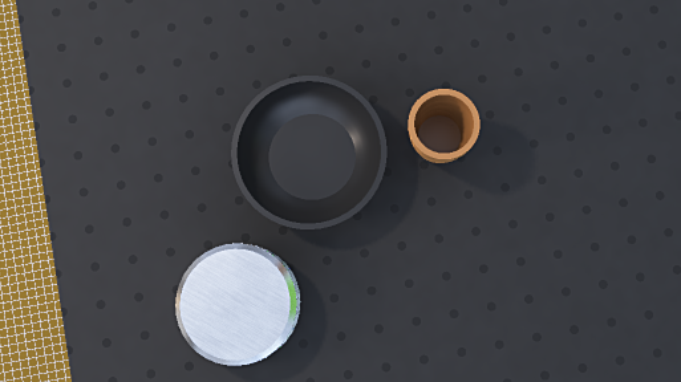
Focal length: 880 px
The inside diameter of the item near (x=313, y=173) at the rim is 103 mm.
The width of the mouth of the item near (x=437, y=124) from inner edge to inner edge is 41 mm.
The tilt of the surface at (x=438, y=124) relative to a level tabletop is 1 degree.
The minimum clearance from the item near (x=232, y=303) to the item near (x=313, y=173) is 21 mm.
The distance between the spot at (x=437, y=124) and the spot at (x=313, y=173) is 100 mm.
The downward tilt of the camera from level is 84 degrees.
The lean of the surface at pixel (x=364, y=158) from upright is 50 degrees.
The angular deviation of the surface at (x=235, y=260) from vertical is 90 degrees.
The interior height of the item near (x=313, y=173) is 27 mm.
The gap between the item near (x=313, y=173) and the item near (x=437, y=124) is 17 mm.
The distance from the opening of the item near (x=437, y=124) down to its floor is 56 mm.
